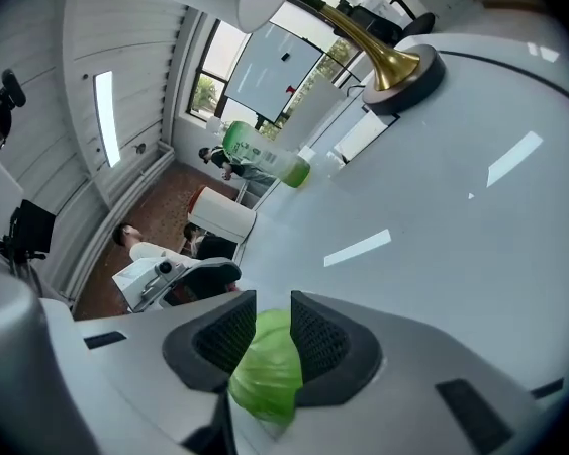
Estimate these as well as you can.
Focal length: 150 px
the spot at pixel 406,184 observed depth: 5 in
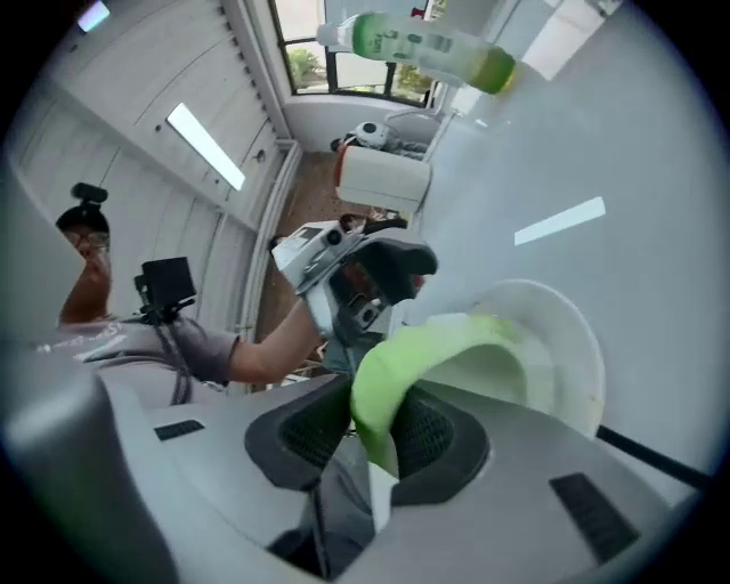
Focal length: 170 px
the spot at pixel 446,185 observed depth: 10 in
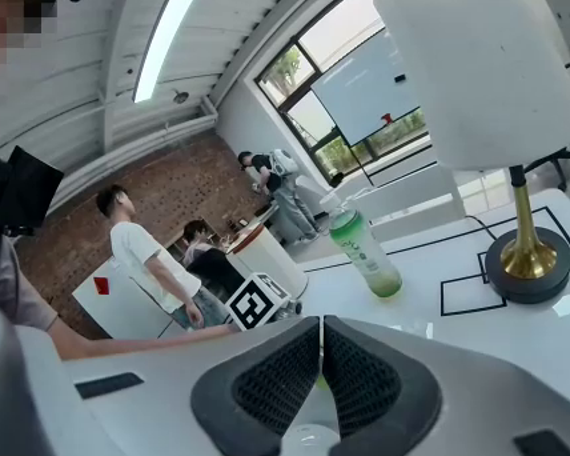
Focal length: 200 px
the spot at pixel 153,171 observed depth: 108 in
